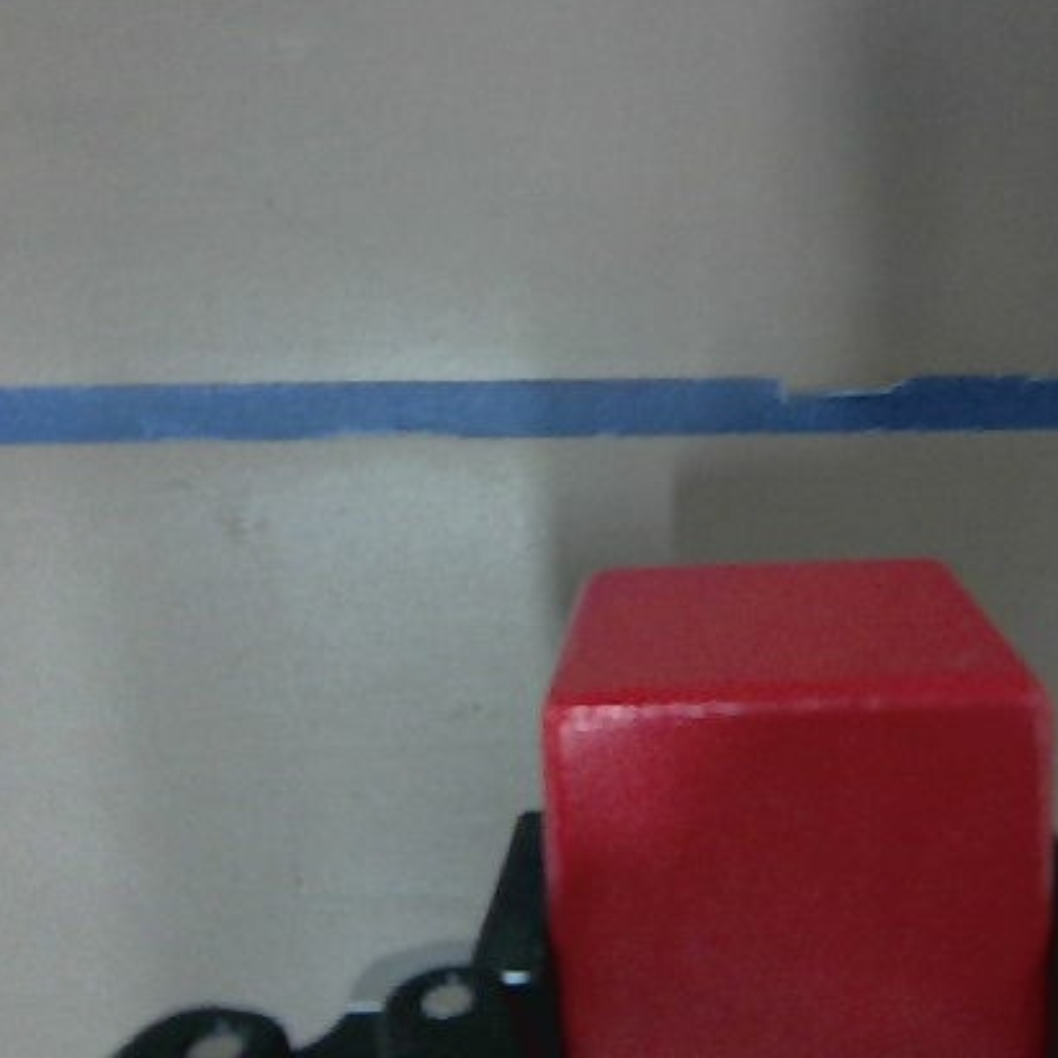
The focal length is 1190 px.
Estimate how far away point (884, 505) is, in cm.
21.4
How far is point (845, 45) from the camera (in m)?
0.20
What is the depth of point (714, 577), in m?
0.16
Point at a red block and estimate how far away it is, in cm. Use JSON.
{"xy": [796, 755], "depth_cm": 11.3}
